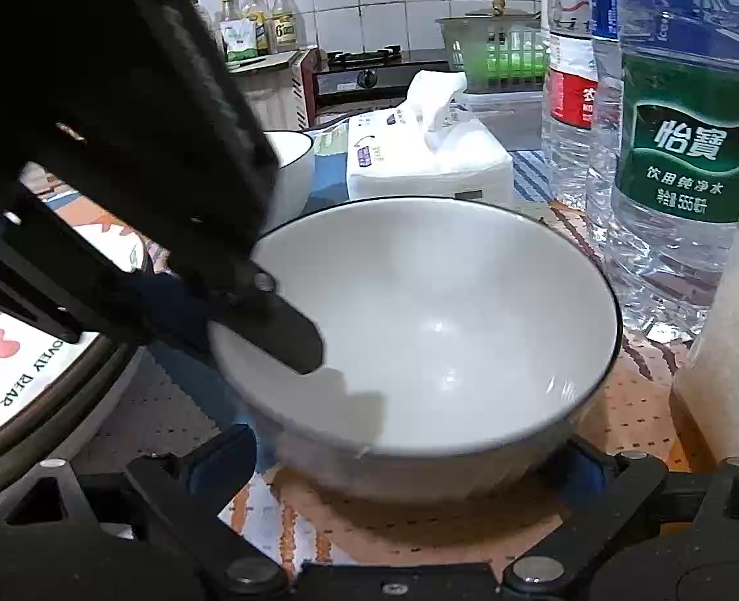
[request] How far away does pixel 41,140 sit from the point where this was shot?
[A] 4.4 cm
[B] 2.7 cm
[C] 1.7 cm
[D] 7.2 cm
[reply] D
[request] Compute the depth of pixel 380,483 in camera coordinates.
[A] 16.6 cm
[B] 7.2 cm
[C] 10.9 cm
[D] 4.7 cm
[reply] C
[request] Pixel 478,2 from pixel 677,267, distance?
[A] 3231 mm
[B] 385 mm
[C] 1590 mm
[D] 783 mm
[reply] C
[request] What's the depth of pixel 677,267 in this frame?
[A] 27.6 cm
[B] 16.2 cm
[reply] B
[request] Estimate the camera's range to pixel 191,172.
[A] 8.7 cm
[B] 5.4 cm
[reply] A
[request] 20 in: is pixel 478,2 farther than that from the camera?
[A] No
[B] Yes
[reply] B
